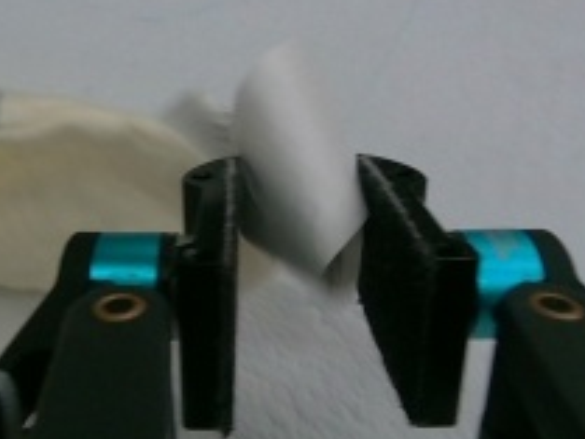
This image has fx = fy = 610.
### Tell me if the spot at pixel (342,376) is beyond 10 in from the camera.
No.

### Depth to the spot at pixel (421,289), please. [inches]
3.0 in.

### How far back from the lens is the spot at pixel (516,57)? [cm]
24.4 cm.

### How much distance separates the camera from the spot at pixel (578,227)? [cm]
19.2 cm.

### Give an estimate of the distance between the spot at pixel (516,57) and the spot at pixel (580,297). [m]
0.195 m.

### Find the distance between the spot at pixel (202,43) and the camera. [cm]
22.7 cm.

